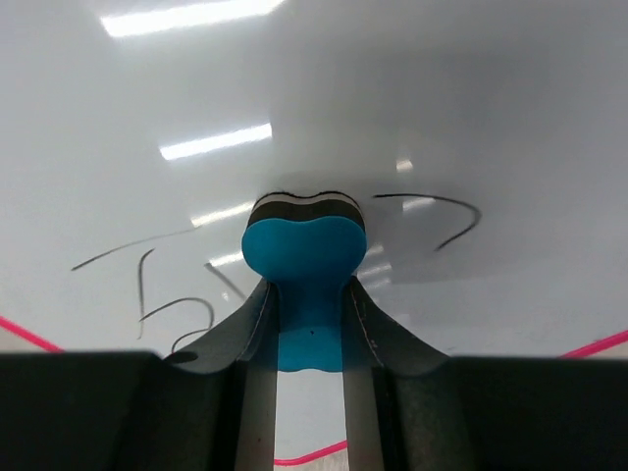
I need to know if pixel 365,422 is closer than 1.2 inches to the camera. -> No.
Which is farther from the spot the photo was taken from, pixel 556,353 or pixel 527,71? -> Pixel 556,353.
Of pixel 76,145 and pixel 560,295, which sits deeper in the scene? -> Pixel 560,295.
Which one is less deep in the scene, pixel 428,285 or pixel 30,325? -> Pixel 428,285.
How far apart, point to point, are pixel 30,325 and pixel 428,285? A rough figure will do. -> About 7 inches.
